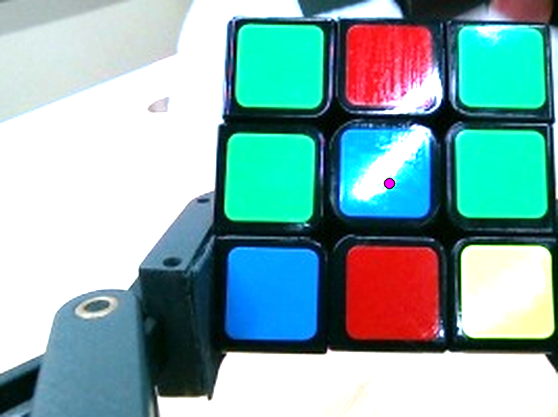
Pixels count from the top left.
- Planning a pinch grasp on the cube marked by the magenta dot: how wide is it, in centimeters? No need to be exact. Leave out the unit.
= 6
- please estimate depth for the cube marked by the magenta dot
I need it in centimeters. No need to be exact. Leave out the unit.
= 8
